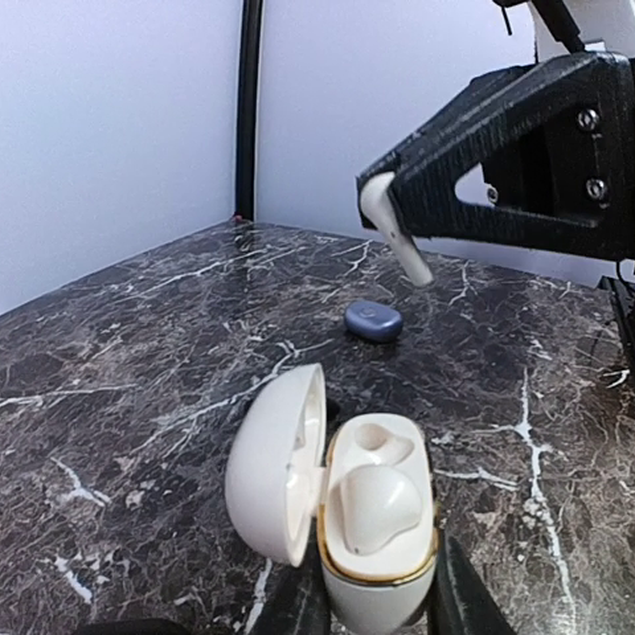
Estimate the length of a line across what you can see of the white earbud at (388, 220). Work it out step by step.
Physical span ≈ 3.0 cm
Edges: (372, 177), (410, 281)
Apparent span = sqrt((410 - 372)^2 + (281 - 177)^2) = 111 px
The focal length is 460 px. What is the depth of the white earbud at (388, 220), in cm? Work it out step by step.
Depth = focal length * physical span / apparent span = 460 * 3.0 / 111 = 12.4 cm
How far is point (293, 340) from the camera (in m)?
0.450
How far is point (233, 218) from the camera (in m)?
0.871
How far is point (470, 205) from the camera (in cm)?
11.4
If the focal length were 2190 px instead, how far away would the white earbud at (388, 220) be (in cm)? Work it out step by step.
Depth = focal length * physical span / apparent span = 2190 * 3.0 / 111 = 59.2 cm
